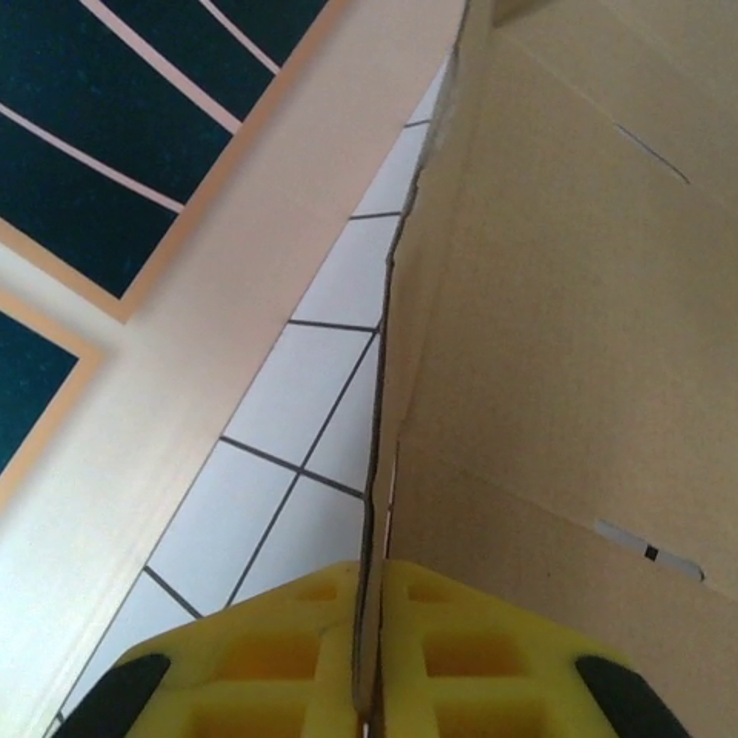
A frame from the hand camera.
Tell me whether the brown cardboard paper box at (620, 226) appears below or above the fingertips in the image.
above

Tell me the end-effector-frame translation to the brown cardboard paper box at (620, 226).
7.6 centimetres right, 3.0 centimetres up, 11.6 centimetres forward

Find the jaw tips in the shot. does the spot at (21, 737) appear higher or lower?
lower

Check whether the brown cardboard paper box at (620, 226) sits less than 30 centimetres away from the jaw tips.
yes

